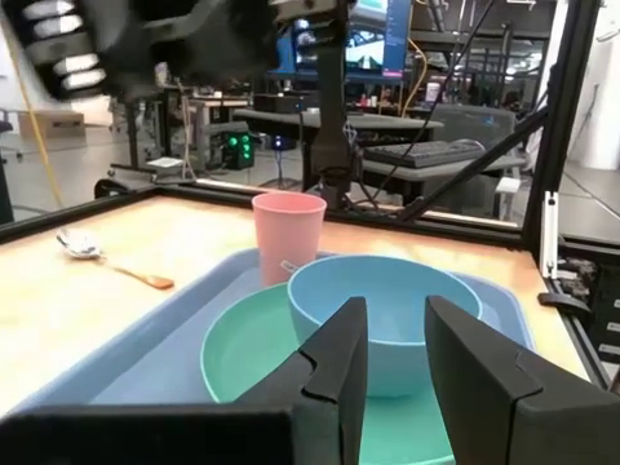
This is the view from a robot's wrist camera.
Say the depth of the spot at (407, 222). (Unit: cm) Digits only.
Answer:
75.2
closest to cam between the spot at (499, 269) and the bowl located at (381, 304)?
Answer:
bowl located at (381, 304)
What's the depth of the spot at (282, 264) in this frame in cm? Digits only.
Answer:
46.2
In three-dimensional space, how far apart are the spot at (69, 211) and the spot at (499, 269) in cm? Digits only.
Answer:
68.1
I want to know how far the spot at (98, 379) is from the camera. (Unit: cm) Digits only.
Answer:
33.0
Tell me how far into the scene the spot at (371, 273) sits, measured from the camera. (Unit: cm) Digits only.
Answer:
38.2
